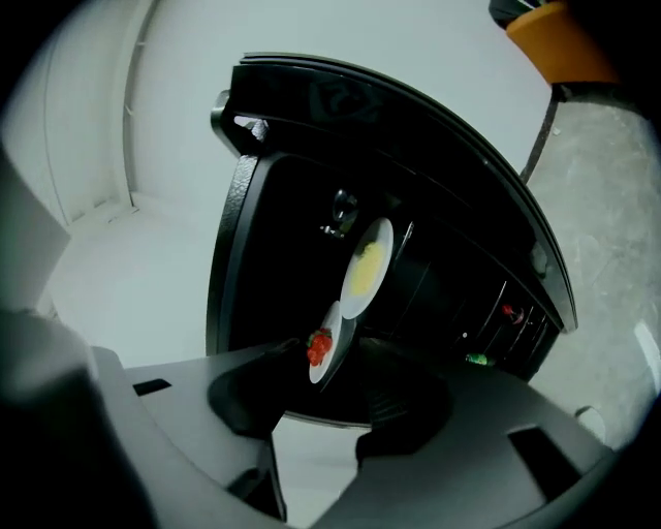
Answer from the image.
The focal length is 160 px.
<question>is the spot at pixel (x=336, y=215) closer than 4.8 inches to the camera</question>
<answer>No</answer>
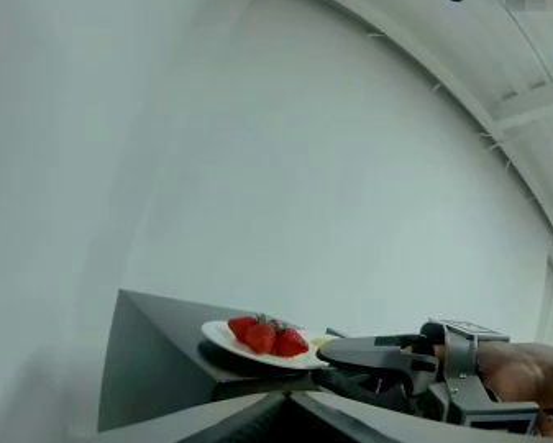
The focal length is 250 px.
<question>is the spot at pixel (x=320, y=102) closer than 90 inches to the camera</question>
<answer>Yes</answer>
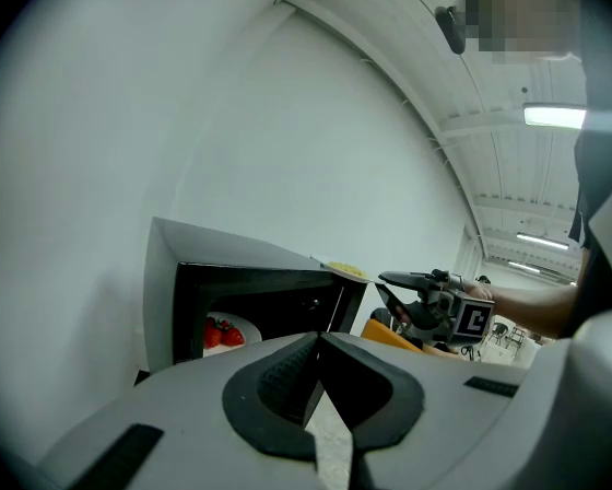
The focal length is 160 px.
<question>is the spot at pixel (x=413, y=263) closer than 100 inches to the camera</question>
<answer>Yes</answer>
